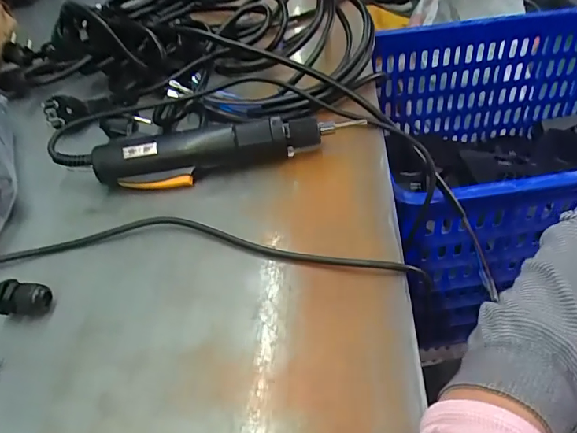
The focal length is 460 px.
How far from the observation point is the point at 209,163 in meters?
0.435

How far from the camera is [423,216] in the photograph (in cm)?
50.5

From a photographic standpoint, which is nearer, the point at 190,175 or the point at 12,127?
the point at 190,175

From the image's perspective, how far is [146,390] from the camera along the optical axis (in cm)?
29.7

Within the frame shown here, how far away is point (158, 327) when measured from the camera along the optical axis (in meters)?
0.331

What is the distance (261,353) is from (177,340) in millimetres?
62

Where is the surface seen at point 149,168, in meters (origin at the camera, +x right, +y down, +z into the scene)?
(-0.125, -0.044, 0.428)

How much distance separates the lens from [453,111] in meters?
0.897

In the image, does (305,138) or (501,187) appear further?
(501,187)

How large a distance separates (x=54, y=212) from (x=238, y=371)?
9.84 inches

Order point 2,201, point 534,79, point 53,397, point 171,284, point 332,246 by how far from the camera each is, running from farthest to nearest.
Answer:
point 534,79 → point 332,246 → point 2,201 → point 171,284 → point 53,397

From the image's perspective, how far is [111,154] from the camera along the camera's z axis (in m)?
0.426

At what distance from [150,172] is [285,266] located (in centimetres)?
16.6

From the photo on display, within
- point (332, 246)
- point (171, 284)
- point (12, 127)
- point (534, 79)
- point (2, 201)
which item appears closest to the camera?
point (171, 284)

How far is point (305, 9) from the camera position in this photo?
2.163ft

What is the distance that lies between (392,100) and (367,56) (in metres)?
0.396

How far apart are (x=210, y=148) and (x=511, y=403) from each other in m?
0.317

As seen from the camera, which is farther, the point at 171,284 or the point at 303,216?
the point at 303,216

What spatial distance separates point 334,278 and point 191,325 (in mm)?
107

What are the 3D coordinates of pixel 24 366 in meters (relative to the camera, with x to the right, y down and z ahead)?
(-0.176, 0.101, 0.323)

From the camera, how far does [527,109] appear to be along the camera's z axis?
0.896 metres

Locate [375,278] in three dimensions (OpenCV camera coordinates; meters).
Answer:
(0.065, 0.046, 0.335)

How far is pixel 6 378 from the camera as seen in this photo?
317mm
